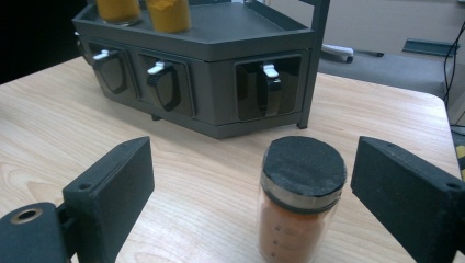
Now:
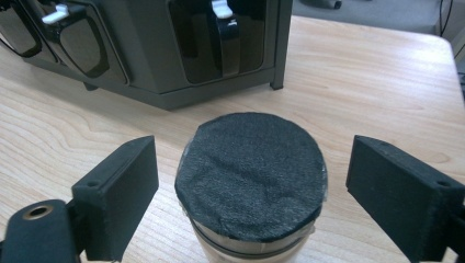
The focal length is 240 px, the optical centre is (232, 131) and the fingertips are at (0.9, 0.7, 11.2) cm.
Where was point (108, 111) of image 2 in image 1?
[170, 137]
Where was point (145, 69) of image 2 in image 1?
[209, 105]
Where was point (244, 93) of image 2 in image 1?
[276, 130]
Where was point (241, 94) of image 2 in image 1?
[274, 131]
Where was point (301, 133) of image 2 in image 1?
[330, 148]
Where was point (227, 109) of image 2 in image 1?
[264, 141]
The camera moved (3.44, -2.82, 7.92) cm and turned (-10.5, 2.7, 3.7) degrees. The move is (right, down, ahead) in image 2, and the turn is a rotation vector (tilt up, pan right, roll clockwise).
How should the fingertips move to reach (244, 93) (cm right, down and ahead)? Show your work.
Match in image 1: (276, 130)
Lens distortion: small, but the point shifts too little to triangulate reliably
Estimated depth ≈ 29.9 cm
Right of the camera = (x − centre x) × depth / focal length = (244 − 232) × 29.9 / 240 = 1.5 cm
Down from the camera = (y − centre y) × depth / focal length = (93 − 131) × 29.9 / 240 = -4.7 cm
From the fingertips = (right, down, depth) − fingertips = (1.5, -4.7, 29.9) − (0.9, 0.7, 11.2) = (0.6, -5.4, 18.7) cm
Would the fingertips close on that exact spot? no
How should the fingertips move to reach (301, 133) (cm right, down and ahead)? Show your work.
Match in image 1: (330, 148)
Lens distortion: small
Without the rotation = (330, 148) rotated by (10.5, -2.7, -3.7) degrees = (317, 98)
Shift in y = 98 − 133 = -35 px
Pixels from centre = 98 − 131 = -33 px
Depth = (focal length × move down − pixels from centre × move ahead) / shift = (240 × (-2.82) − (-33) × 7.92) / (-35) = (-676.8 − (-261.36)) / (-35) = -415.44 / (-35) = 11.9 cm
Right of the camera = (x − centre x) × depth / focal length = (301 − 232) × 11.9 / 240 = 3.4 cm
Down from the camera = (y − centre y) × depth / focal length = (133 − 131) × 11.9 / 240 = 0.1 cm
From the fingertips = (right, down, depth) − fingertips = (3.4, 0.1, 11.9) − (0.9, 0.7, 11.2) = (2.5, -0.6, 0.7) cm
Would the fingertips close on that exact spot? maybe
